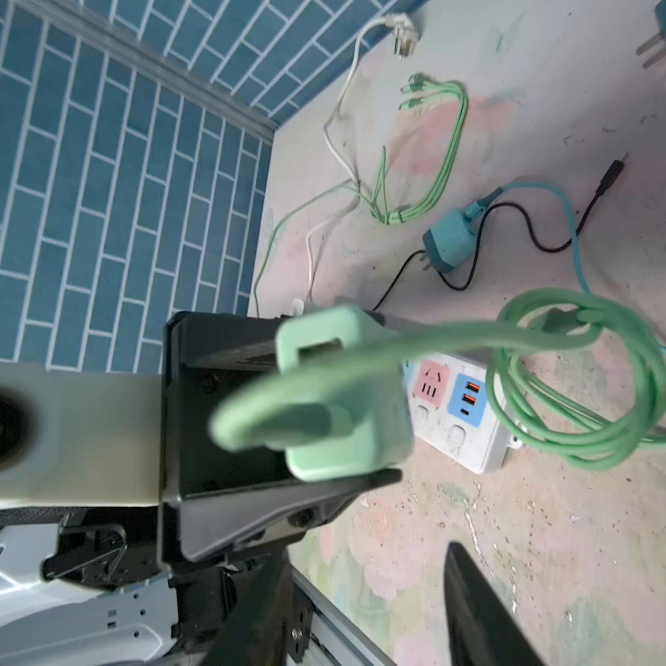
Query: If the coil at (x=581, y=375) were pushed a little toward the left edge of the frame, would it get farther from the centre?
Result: No.
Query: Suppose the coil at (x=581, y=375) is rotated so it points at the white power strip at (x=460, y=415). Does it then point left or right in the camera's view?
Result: Left.
